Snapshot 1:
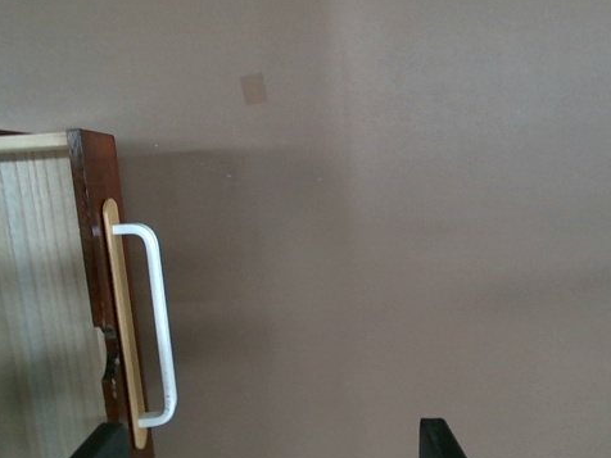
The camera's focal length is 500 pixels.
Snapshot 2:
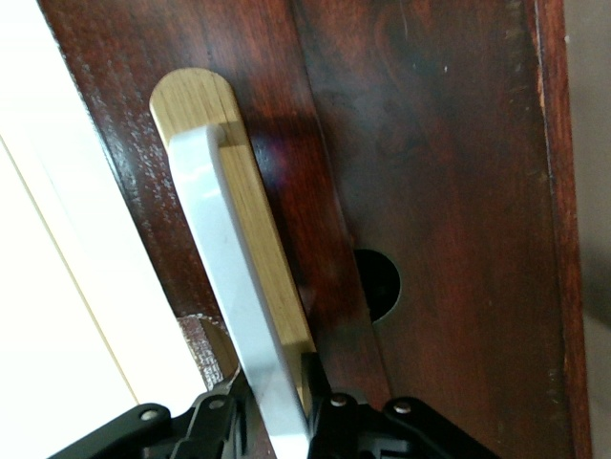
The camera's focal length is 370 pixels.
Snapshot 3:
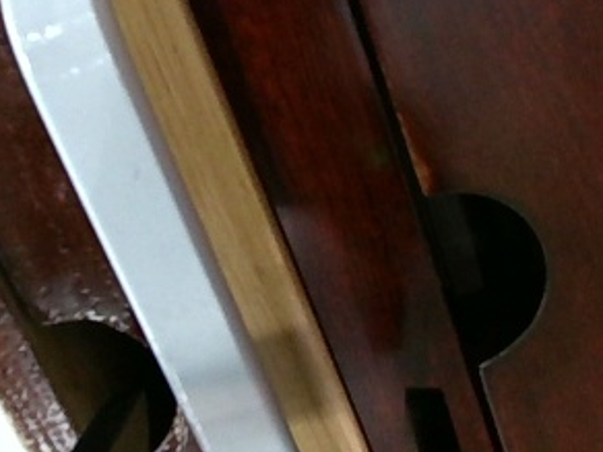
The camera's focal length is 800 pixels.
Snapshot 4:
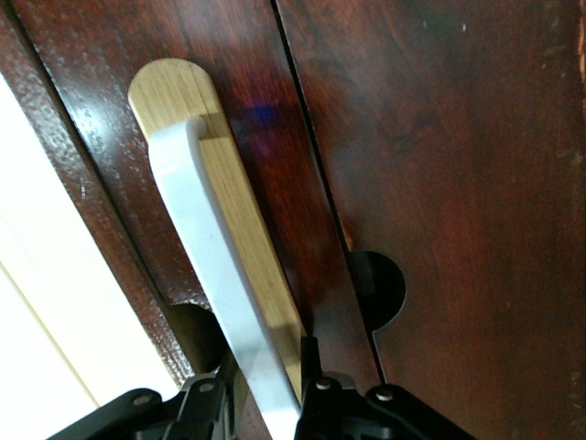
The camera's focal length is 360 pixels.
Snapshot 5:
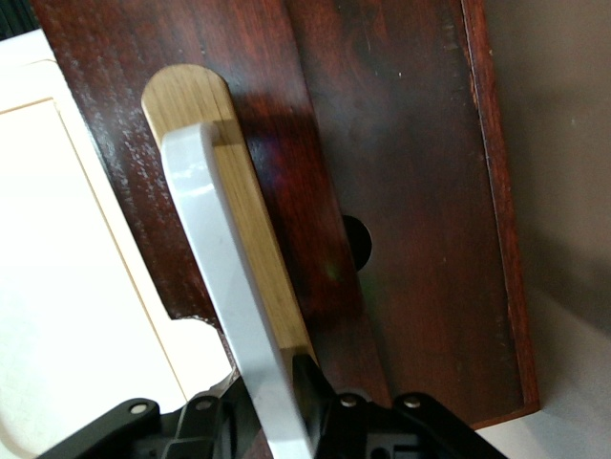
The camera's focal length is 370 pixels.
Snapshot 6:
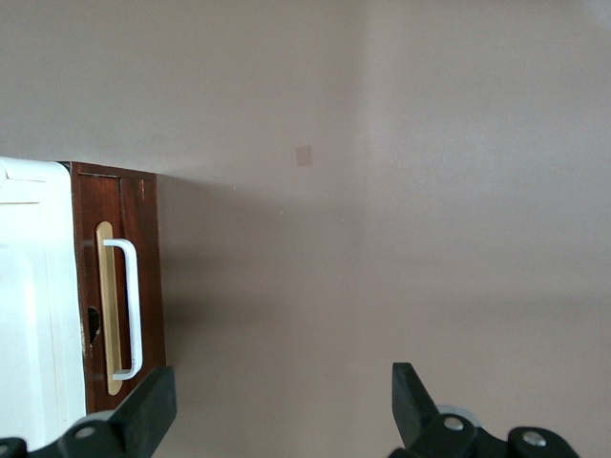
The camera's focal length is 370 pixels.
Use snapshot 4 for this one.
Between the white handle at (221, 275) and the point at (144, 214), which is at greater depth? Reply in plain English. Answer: Comparing how far the white handle at (221, 275) and the point at (144, 214) are from the camera, the farther is the point at (144, 214).
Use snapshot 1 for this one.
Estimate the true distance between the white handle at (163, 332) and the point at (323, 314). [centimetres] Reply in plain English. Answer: Measured in 3D, the distance from the white handle at (163, 332) to the point at (323, 314) is 21.9 cm.
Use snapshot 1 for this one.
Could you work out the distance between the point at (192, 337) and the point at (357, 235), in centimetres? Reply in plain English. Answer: Going straight from the point at (192, 337) to the point at (357, 235) covers 22.1 cm.
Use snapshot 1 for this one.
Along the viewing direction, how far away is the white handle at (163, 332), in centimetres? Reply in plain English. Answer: In camera coordinates, the white handle at (163, 332) has a depth of 40.0 cm.
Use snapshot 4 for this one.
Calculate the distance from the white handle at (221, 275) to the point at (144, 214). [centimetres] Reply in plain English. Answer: The actual distance between the white handle at (221, 275) and the point at (144, 214) is close to 4.9 cm.
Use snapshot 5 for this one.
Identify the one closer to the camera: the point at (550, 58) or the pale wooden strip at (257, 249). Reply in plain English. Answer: From the camera's viewpoint, the closer of the point at (550, 58) and the pale wooden strip at (257, 249) is the pale wooden strip at (257, 249).
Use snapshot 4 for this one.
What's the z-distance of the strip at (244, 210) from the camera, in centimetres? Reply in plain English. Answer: Seen from the camera, the strip at (244, 210) lies at a depth of 13.4 cm.
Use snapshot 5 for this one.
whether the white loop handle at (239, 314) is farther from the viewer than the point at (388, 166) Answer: No
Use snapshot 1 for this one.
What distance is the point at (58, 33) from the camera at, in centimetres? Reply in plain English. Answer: The distance between the camera and the point at (58, 33) comes out to 51.3 cm.
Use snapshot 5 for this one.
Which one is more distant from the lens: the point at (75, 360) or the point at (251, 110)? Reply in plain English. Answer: Of the point at (75, 360) and the point at (251, 110), the one with the larger depth is the point at (75, 360).
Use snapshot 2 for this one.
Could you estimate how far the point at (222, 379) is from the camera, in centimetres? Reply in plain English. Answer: The camera sees the point at (222, 379) at a depth of 20.5 cm.
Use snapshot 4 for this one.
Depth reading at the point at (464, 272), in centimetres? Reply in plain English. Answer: The distance from the camera to the point at (464, 272) is 15.5 cm.
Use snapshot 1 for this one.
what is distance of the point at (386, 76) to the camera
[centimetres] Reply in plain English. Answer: The point at (386, 76) lies at roughly 53.5 cm from the camera.
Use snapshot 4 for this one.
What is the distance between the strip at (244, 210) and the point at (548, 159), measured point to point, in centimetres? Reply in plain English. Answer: distance from the strip at (244, 210) to the point at (548, 159) is roughly 12.2 cm
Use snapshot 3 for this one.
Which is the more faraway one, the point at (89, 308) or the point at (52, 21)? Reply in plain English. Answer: Of the point at (89, 308) and the point at (52, 21), the one sitting further away is the point at (89, 308).
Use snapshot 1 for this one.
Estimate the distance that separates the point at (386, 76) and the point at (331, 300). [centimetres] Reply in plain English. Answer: The vector from the point at (386, 76) to the point at (331, 300) has a length of 25.3 cm.
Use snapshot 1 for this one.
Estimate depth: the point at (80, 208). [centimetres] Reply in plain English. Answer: The point at (80, 208) lies at roughly 35.5 cm from the camera.
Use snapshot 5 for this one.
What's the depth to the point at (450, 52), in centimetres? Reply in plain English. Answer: The point at (450, 52) sits 21.2 cm from the camera.
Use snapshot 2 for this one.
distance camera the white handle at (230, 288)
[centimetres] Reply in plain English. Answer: The camera is separated from the white handle at (230, 288) by 12.1 cm.
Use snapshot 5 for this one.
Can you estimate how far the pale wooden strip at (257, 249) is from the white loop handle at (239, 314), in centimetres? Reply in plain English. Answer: The white loop handle at (239, 314) and the pale wooden strip at (257, 249) sit about 2.6 cm from each other.
